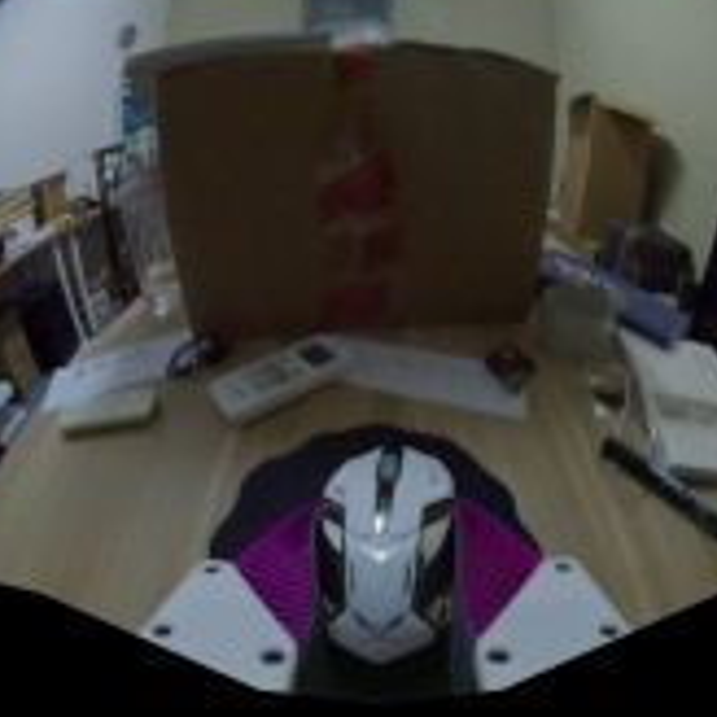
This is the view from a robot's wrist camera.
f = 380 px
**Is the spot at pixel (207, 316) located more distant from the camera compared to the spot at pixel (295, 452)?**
Yes

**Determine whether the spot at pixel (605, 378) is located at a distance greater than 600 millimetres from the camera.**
No

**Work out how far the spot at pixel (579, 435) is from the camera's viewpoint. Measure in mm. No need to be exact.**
279

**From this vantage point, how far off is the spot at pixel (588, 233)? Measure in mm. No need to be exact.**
1692

